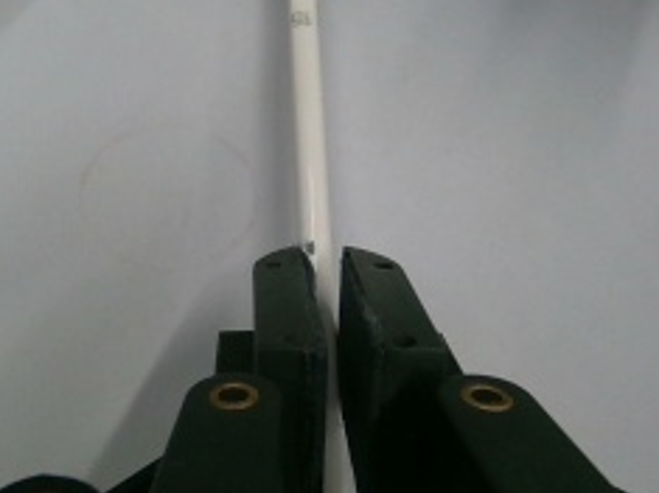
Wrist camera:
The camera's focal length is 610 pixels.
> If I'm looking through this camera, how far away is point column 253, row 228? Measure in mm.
134 millimetres.
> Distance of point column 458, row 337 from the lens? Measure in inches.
5.1 inches.
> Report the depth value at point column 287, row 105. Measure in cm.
15.4 centimetres.
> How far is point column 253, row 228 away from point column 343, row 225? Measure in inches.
0.8 inches.
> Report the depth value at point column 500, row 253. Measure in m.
0.143 metres.
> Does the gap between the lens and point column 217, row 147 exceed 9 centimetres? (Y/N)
Y.
